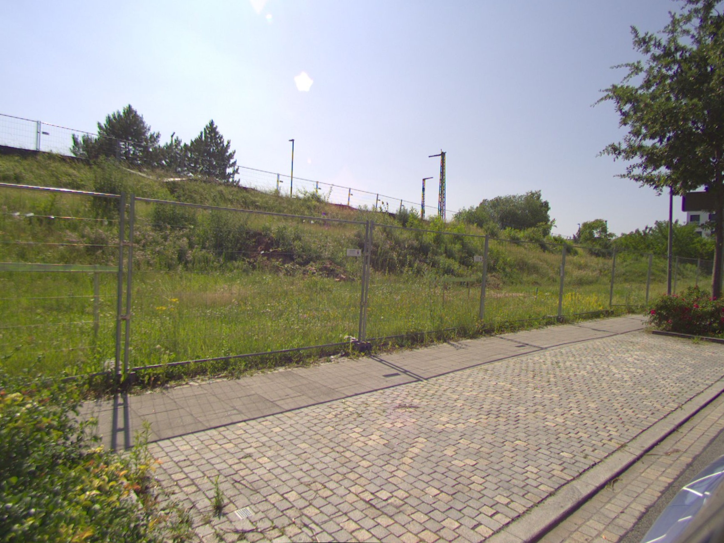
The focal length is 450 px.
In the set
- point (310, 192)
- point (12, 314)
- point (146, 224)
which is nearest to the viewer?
point (12, 314)

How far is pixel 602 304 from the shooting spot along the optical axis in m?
13.9

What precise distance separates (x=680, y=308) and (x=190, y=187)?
22251mm

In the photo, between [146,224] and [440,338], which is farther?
[146,224]

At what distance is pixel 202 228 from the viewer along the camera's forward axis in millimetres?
15635

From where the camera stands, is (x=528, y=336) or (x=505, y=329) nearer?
(x=528, y=336)

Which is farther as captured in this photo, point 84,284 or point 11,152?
point 11,152

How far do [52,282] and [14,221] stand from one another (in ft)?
14.5

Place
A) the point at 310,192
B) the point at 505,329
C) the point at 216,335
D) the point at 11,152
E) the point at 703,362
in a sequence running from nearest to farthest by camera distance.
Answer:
the point at 216,335 → the point at 703,362 → the point at 505,329 → the point at 11,152 → the point at 310,192

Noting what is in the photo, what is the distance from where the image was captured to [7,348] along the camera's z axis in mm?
4352

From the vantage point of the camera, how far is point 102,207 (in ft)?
47.2

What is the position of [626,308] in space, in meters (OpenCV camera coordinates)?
(8.71, 1.16, 15.36)

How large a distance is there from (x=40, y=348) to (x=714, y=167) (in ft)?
47.7

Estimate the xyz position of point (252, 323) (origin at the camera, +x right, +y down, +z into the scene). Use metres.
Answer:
(-1.84, 0.84, 7.44)

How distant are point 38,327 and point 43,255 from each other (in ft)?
20.5

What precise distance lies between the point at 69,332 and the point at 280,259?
32.4ft

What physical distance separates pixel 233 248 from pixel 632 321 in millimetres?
12898

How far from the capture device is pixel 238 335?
6.38m

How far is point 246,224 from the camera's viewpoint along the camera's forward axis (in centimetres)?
2024

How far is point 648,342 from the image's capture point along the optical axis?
914 cm

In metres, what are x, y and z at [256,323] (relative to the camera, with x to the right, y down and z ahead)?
(-1.74, 0.82, 7.31)

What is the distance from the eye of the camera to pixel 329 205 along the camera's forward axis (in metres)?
32.2

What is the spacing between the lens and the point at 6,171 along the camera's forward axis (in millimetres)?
17298
